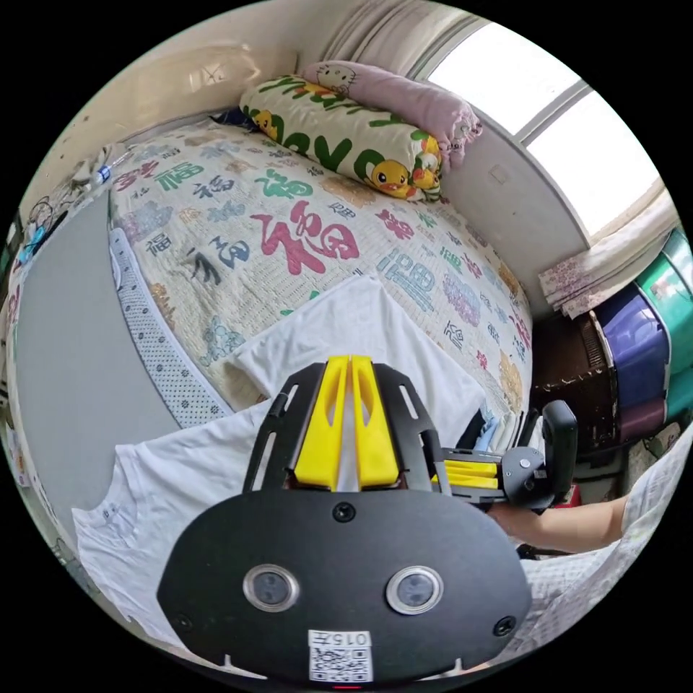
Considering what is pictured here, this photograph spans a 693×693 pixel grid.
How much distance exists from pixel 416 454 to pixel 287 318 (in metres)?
0.261

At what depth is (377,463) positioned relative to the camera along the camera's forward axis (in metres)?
0.064

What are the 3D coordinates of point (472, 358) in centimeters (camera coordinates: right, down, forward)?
(34.3, 1.5, 50.4)

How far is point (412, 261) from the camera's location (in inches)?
21.34

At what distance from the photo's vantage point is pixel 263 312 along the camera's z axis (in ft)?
1.054

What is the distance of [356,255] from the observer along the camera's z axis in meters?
0.456

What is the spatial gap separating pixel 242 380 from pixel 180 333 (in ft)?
0.437

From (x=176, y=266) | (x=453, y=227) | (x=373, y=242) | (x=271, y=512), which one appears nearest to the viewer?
(x=271, y=512)

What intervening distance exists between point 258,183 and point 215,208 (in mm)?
170

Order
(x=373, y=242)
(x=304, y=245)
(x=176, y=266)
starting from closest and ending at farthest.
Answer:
(x=176, y=266)
(x=304, y=245)
(x=373, y=242)

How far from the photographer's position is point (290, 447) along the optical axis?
6.8 cm

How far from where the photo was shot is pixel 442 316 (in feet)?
1.659

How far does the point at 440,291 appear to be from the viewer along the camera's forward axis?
0.544m

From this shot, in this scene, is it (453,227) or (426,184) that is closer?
(426,184)

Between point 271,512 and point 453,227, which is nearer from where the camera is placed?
point 271,512

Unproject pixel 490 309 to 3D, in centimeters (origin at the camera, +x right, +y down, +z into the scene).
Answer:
(55.5, -17.1, 67.2)

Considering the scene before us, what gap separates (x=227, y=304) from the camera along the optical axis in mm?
298

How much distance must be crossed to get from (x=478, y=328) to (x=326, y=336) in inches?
20.86

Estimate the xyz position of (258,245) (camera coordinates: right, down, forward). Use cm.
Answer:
(-18.7, -22.1, 35.7)

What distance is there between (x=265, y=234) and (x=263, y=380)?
318mm

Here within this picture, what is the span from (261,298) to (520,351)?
963 mm

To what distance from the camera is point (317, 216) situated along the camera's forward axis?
0.460 metres

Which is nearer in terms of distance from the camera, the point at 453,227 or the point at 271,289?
the point at 271,289
